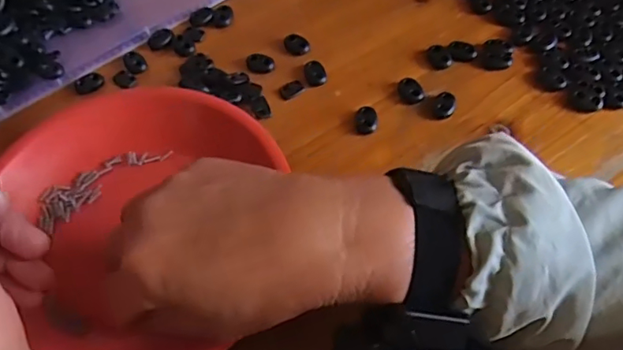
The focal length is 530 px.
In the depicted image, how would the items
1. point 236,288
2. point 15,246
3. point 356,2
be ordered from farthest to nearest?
point 356,2 > point 15,246 > point 236,288

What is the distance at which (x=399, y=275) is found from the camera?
0.221 metres

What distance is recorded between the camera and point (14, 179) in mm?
341

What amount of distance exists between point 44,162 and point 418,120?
9.95 inches

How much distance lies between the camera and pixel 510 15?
16.56 inches

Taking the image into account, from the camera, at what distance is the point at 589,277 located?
228 millimetres

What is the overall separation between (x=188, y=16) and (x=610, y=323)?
1.187 ft

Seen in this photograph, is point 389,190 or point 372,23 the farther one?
point 372,23

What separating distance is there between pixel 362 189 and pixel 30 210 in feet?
0.755

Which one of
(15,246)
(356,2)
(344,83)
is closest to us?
(15,246)

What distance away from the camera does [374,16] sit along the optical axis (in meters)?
0.432

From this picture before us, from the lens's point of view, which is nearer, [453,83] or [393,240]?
[393,240]

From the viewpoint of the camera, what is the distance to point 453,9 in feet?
1.412

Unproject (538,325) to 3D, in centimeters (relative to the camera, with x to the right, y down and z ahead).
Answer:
(9.9, 6.6, 23.4)

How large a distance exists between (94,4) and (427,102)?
282 millimetres

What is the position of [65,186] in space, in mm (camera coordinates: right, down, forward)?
(-163, 8, 353)

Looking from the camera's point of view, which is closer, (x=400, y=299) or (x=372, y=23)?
(x=400, y=299)

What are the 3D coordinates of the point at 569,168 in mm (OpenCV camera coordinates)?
(173, -4, 357)

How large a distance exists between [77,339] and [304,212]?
0.538ft

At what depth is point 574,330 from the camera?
23.4cm

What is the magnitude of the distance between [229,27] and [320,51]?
7.9 centimetres

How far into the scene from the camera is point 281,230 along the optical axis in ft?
0.715

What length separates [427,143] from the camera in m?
0.363
